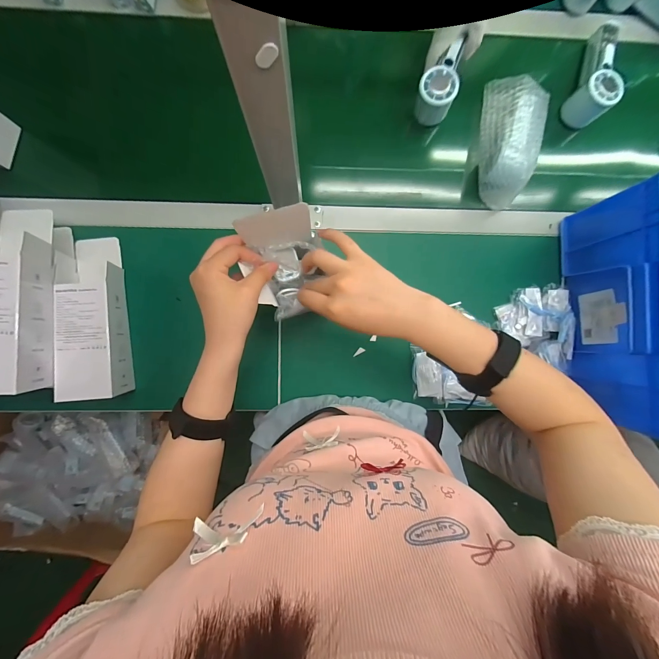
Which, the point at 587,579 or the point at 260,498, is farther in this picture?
the point at 260,498

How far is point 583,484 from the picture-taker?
0.23 meters

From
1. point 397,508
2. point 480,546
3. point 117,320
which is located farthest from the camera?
point 117,320

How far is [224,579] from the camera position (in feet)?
0.53

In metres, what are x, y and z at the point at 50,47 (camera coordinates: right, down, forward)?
(-0.703, -0.709, 0.768)

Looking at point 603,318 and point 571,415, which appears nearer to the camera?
point 571,415

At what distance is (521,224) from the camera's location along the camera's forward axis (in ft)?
1.75

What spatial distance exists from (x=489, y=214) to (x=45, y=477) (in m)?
1.37

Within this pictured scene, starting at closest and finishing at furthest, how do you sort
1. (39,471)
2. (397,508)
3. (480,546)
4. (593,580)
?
1. (593,580)
2. (480,546)
3. (397,508)
4. (39,471)

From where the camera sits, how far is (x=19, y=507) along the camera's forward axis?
942 mm

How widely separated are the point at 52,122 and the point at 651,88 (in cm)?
142.4

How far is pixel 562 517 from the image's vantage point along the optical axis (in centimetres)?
23.4

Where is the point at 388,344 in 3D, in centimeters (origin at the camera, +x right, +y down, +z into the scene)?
(9.7, 2.5, 50.7)

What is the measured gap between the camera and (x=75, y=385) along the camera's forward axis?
0.42 m

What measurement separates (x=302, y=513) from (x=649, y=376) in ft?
1.52

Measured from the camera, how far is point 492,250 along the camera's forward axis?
0.51 m

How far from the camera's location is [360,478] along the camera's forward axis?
223 millimetres

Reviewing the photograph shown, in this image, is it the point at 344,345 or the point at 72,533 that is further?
the point at 72,533

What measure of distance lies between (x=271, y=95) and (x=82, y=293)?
388 millimetres

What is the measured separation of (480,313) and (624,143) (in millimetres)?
522

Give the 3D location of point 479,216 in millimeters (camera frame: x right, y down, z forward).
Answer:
(276, -207, 561)

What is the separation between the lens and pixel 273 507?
0.20m

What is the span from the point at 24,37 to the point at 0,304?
2.727 feet
